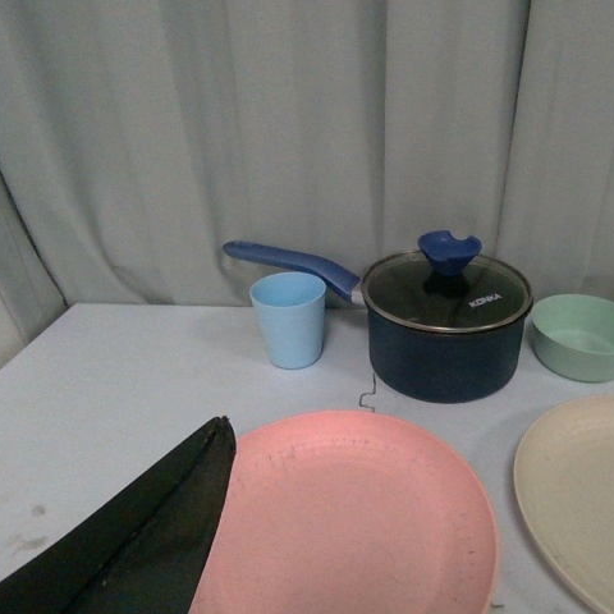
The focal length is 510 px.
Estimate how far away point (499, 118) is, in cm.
49.7
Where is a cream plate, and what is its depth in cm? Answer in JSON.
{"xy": [587, 502], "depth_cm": 39.3}
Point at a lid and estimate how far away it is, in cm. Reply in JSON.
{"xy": [489, 294], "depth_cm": 49.2}
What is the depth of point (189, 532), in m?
0.08
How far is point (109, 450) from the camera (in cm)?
44.9
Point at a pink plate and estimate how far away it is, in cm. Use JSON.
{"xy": [354, 514], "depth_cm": 38.3}
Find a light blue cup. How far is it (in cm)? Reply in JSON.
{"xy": [301, 335], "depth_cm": 52.1}
